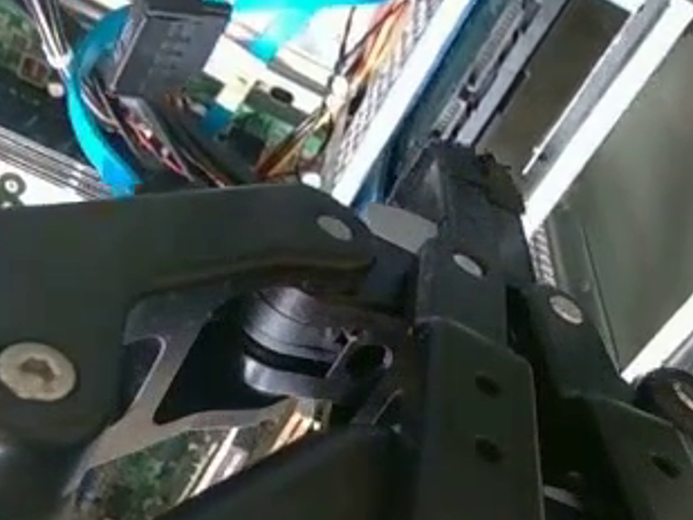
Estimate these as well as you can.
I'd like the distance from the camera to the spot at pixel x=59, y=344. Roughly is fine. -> 8 centimeters.
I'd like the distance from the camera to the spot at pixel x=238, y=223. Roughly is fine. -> 11 centimeters.
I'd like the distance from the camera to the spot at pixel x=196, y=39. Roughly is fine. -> 15 centimeters.
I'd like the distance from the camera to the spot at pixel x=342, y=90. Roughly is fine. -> 27 centimeters.
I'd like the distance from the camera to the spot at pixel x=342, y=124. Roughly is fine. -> 27 centimeters.
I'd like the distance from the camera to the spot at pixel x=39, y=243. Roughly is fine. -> 9 centimeters.
